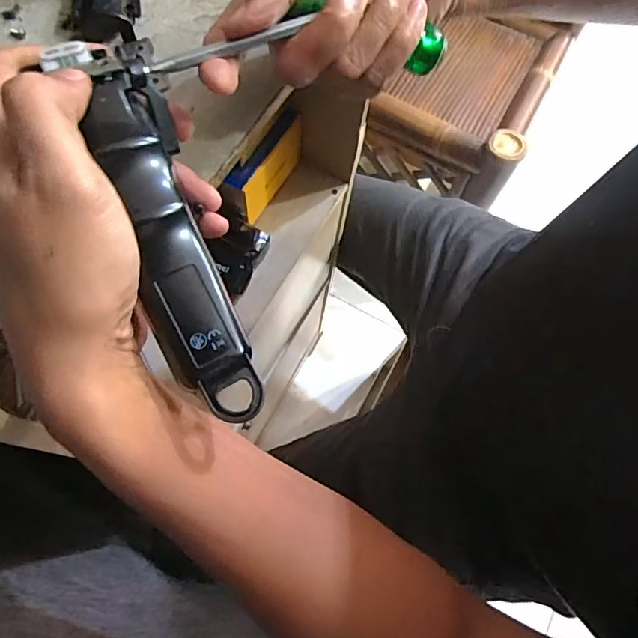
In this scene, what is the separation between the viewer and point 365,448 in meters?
0.57

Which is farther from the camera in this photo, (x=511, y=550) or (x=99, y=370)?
(x=511, y=550)

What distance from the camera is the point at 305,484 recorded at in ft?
0.86

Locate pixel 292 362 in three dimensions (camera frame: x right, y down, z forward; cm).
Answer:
(-6.0, 9.8, 112.1)

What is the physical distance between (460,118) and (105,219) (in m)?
1.02

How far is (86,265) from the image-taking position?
17.9 cm

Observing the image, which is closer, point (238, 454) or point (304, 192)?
point (238, 454)

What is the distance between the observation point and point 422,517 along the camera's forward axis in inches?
21.24

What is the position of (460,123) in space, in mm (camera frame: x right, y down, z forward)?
(297, -411, 1054)

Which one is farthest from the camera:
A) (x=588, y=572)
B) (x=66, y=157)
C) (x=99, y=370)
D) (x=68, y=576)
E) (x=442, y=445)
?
(x=442, y=445)

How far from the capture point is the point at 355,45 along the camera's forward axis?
239mm

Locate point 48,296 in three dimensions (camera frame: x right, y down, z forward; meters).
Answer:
(-0.096, -0.008, 0.177)

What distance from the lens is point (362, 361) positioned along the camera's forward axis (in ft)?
3.73

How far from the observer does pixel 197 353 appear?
0.21 m

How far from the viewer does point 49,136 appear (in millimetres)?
170

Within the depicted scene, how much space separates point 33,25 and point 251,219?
29.7 cm

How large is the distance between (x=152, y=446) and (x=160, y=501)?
2.2 cm

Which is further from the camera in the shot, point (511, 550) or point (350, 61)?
point (511, 550)

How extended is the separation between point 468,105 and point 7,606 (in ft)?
3.50

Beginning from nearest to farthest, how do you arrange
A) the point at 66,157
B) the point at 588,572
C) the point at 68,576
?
the point at 66,157, the point at 68,576, the point at 588,572

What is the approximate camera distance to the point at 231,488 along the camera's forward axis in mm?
226

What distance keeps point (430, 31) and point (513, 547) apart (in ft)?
1.54

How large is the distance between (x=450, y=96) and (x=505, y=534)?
0.84 meters
